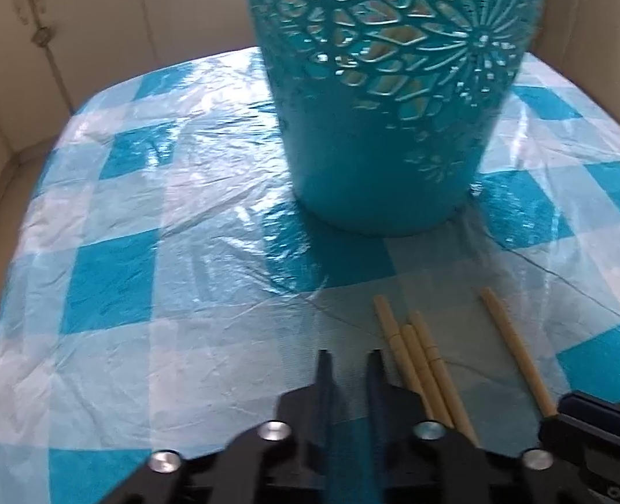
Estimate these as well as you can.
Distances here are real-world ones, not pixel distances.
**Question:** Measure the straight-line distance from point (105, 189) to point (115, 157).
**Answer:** 35 millimeters

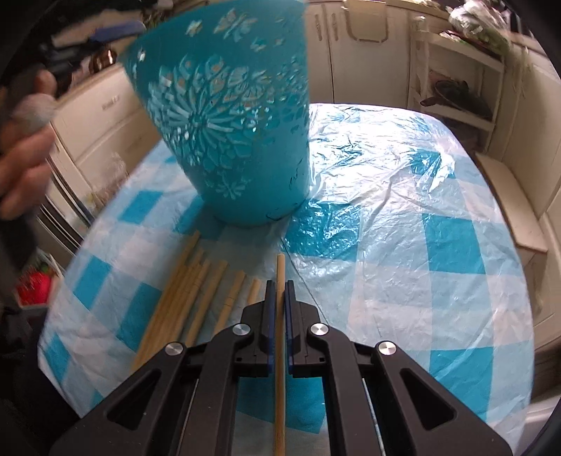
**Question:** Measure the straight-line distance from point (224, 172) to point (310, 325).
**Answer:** 105 millimeters

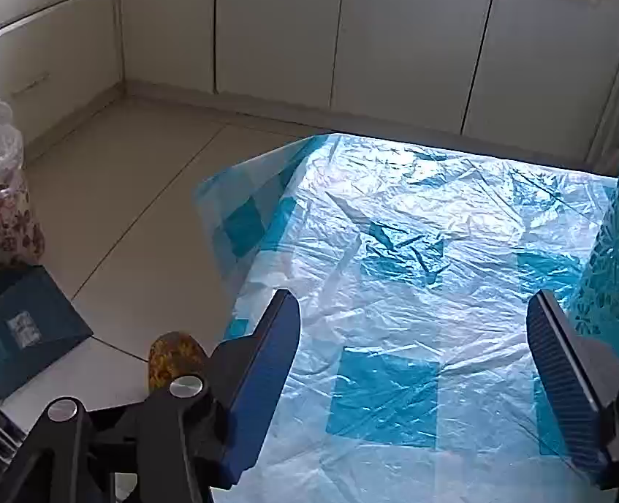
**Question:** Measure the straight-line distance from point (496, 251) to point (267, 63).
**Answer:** 1049 millimeters

